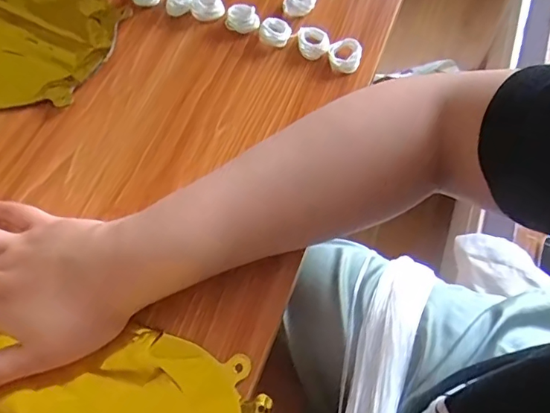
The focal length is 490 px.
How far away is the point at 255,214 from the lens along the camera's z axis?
31.5 cm

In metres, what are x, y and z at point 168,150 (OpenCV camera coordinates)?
(-0.084, -0.045, 0.393)

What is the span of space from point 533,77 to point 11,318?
351 mm

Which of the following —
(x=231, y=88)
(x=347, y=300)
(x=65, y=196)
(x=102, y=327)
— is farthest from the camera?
(x=347, y=300)

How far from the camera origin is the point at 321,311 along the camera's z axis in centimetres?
59.5

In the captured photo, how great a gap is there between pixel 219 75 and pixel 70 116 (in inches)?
4.98

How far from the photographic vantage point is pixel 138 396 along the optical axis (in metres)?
0.310

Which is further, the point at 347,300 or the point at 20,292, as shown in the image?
the point at 347,300

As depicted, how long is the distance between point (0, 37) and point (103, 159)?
0.570 ft

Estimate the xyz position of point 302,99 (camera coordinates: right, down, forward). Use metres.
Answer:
(0.024, -0.092, 0.419)

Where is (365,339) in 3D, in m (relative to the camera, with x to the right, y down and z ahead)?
(0.098, 0.143, 0.532)

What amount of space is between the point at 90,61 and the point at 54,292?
217mm

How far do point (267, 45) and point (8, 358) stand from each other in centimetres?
30.9

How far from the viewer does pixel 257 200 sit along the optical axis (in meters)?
0.312

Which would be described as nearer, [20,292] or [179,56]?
[20,292]

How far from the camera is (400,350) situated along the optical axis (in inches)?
20.21

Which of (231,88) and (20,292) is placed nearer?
(20,292)

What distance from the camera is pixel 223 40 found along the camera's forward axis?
0.443 metres

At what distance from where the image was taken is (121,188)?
14.90 inches

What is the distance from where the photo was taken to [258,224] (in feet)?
1.046

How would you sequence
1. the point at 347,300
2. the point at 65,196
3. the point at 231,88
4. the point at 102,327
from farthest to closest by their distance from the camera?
the point at 347,300 > the point at 231,88 > the point at 65,196 > the point at 102,327

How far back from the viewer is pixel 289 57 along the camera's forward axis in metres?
0.431

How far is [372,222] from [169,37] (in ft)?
0.832
